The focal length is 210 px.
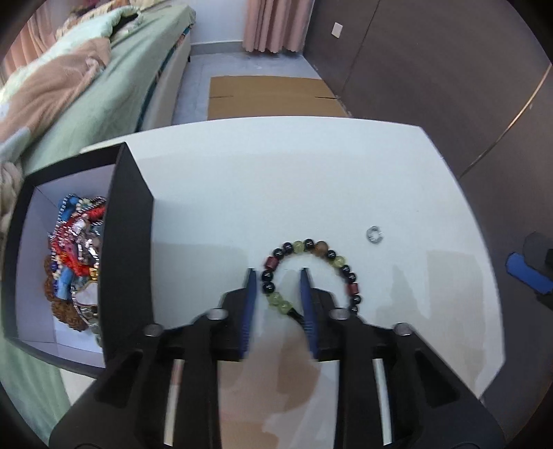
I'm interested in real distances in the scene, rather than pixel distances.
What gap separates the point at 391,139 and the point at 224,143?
0.628 feet

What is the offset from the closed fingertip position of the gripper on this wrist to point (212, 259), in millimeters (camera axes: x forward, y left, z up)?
(0, 41, 11)

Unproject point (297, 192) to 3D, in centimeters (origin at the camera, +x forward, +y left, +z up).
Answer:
(16.2, -1.6, 2.3)

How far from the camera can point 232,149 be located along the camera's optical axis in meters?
0.17

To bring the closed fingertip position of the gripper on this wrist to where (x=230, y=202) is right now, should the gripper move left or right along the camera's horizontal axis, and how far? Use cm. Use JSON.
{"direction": "left", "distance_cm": 3.3}

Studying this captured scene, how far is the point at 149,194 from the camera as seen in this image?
5.13 inches

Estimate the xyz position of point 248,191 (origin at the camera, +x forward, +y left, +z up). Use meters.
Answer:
(0.156, 0.021, 0.023)

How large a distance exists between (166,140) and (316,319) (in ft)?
0.61

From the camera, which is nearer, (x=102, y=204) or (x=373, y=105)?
(x=102, y=204)

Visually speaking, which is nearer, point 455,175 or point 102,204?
point 102,204

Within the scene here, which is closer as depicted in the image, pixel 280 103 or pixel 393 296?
pixel 393 296

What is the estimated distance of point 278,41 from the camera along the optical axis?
1.06 m

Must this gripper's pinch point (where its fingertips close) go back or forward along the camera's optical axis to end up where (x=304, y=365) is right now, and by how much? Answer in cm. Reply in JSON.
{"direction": "back", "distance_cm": 2.1}

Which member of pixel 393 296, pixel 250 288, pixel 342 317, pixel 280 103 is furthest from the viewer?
pixel 280 103

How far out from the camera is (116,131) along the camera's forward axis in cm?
24.5

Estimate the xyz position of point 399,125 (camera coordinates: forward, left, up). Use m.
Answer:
(0.232, -0.166, 0.131)

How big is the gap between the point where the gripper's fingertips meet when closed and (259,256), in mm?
18

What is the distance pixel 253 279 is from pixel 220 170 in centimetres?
9.1

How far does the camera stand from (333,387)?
0.10 meters

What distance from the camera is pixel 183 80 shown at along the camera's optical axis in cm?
95.0

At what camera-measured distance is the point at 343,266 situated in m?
0.14

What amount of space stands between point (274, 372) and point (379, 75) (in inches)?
39.59

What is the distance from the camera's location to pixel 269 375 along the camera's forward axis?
4.11 inches

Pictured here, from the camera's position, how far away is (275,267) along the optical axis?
133 mm

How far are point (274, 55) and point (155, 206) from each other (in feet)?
5.33

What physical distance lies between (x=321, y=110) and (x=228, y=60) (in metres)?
0.78

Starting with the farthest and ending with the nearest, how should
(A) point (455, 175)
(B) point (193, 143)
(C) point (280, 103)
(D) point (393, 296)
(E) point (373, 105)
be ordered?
(C) point (280, 103)
(E) point (373, 105)
(A) point (455, 175)
(B) point (193, 143)
(D) point (393, 296)
